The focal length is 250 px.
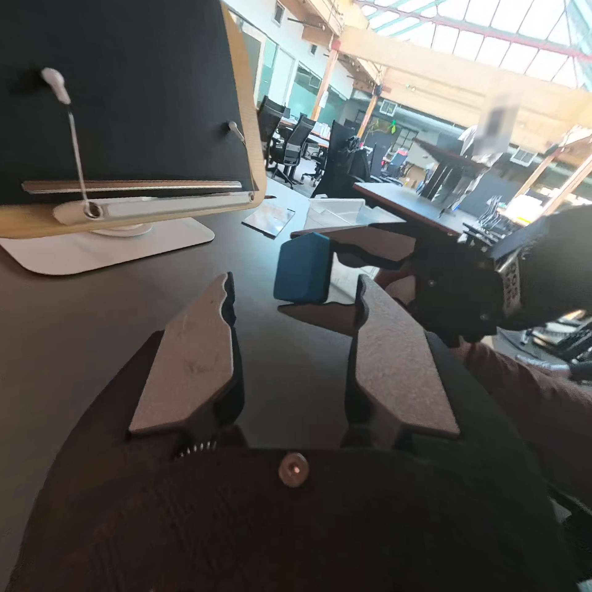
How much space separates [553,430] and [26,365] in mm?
468

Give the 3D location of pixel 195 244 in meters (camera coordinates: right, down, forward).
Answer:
(-0.147, -0.076, 0.362)

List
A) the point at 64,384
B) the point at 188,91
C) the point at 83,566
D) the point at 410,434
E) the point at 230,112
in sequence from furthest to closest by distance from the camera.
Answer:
the point at 230,112, the point at 188,91, the point at 64,384, the point at 410,434, the point at 83,566

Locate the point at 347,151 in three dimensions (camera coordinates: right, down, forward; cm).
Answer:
(41.2, -115.8, 199.5)

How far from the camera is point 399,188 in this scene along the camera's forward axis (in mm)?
2380

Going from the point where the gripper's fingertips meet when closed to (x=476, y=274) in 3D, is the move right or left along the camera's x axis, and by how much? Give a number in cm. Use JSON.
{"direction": "right", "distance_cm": 13.5}

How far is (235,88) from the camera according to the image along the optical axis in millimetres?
322

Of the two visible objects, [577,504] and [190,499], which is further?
[577,504]

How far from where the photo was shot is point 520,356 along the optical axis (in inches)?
82.82

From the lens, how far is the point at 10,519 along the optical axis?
0.392ft

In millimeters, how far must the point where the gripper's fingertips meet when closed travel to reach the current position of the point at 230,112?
288

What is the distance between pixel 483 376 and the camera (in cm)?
27.7

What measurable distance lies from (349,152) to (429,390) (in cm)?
228.3

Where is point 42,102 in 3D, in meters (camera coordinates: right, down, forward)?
(-0.171, -0.131, 0.168)

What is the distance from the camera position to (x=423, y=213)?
163.3 cm

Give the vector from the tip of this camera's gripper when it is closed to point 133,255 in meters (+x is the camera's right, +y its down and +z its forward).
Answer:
(-0.194, -0.034, 0.144)

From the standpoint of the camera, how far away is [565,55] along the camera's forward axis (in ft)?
14.01

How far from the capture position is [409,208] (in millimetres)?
1581

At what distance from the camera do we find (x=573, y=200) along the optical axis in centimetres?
455.0

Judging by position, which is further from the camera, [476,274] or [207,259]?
[207,259]

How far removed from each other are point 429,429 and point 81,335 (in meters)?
0.25

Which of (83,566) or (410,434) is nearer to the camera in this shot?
(83,566)

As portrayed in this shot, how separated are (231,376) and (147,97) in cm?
28.2

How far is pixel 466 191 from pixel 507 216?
10.359ft

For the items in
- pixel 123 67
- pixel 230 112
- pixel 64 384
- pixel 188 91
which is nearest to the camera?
pixel 64 384

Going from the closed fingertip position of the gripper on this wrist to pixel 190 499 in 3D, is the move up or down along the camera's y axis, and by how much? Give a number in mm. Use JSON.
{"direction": "down", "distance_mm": 52}

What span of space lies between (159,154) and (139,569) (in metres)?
0.29
